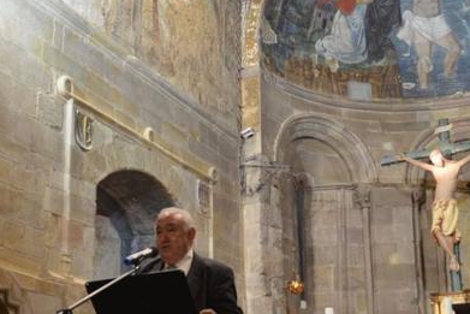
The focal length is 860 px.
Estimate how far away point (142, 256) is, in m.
3.83
